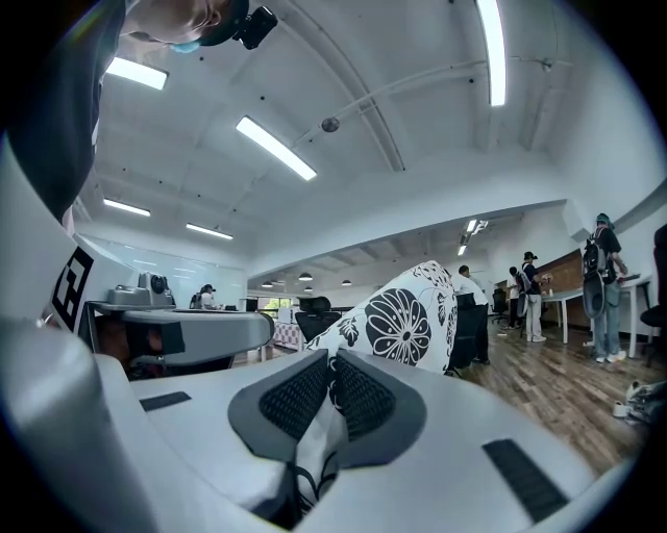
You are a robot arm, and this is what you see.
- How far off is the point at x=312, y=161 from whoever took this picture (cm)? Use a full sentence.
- The depth of the point at x=312, y=161 is 256.9 centimeters.
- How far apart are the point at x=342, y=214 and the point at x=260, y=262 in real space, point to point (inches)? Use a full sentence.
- The distance from the point at x=342, y=214 to the point at x=260, y=262 is 121.4 inches.
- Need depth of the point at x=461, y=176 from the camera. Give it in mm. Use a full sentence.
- In this image, the depth of the point at x=461, y=176 is roughly 1912 millimeters.
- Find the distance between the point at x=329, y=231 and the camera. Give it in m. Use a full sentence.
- The point at x=329, y=231 lies at roughly 3.253 meters from the camera.
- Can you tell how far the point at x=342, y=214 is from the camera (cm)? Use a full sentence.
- The depth of the point at x=342, y=214 is 313.8 centimeters.
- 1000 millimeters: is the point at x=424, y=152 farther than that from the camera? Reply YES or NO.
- YES.
